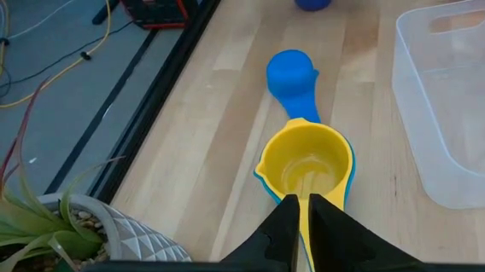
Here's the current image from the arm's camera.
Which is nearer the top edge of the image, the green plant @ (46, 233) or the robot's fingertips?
The robot's fingertips are nearer the top of the image than the green plant @ (46, 233).
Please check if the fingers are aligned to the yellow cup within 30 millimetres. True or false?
false
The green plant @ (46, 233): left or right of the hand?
The side of the gripper that the green plant @ (46, 233) is on is the left.
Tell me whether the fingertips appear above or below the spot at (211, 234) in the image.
The fingertips appear above the spot at (211, 234) in the image.
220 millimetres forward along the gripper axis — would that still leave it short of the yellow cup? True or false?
false
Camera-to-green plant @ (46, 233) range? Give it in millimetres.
Along the camera's viewing axis, the green plant @ (46, 233) is 145 millimetres out.
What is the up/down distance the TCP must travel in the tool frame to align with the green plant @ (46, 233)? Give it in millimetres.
From the hand camera's perspective, the green plant @ (46, 233) is offset from the gripper centerline by 32 millimetres down.
